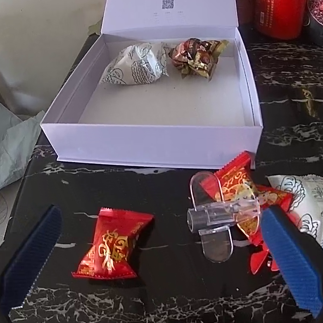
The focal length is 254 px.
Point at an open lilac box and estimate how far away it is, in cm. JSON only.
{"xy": [154, 143], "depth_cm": 24.0}
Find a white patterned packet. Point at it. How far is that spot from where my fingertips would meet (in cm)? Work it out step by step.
Where the fingertips would meet: at (162, 197), depth ≈ 13.1 cm
White patterned packet: at (135, 65), depth ≈ 34.3 cm
Forward = object depth - fingertip depth = 34.3 - 13.1 = 21.2 cm
Right of the fingertips ≈ -3.7 cm
Down from the fingertips ≈ -12.6 cm
Distance = sqrt(forward^2 + right^2 + down^2) = sqrt(21.2^2 + (-3.7)^2 + (-12.6)^2) = 24.9 cm
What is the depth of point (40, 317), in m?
0.160
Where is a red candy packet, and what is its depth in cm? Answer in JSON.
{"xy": [113, 247], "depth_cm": 18.1}
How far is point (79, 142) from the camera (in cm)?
25.5
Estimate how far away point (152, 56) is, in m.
0.333
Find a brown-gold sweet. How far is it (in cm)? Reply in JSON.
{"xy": [197, 56], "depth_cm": 32.5}
